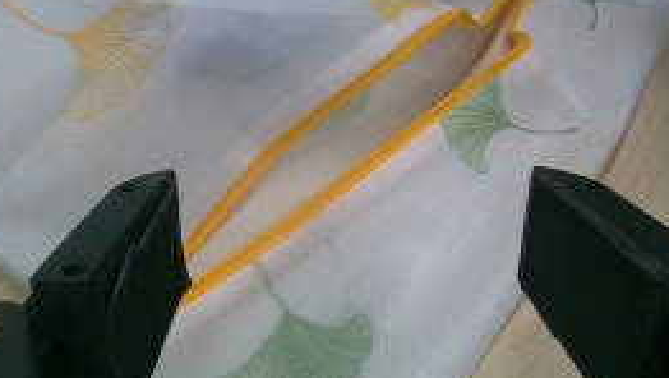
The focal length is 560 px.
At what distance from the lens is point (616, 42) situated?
0.936ft

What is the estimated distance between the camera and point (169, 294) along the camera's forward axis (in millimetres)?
93

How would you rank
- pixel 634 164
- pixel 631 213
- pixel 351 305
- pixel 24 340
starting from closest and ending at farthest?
pixel 24 340
pixel 631 213
pixel 351 305
pixel 634 164

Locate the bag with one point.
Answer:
(77, 57)

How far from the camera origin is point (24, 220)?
0.196 m

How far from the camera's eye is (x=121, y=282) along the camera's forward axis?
0.072 meters

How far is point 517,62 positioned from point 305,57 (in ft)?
0.376

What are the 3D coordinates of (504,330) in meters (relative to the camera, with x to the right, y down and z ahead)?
(0.058, 0.049, 0.197)

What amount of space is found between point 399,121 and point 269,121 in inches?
2.33

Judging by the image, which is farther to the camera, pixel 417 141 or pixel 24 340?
pixel 417 141

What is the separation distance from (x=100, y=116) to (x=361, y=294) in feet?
0.391

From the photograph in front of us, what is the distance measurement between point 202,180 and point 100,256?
145 mm

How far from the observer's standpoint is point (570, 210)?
0.089 m

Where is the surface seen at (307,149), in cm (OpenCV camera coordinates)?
(-1.2, -1.7, 23.0)

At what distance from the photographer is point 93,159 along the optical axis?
8.16 inches

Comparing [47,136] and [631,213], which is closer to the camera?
[631,213]

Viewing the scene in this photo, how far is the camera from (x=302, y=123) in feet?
0.736

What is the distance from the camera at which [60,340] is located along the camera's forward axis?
2.64 inches
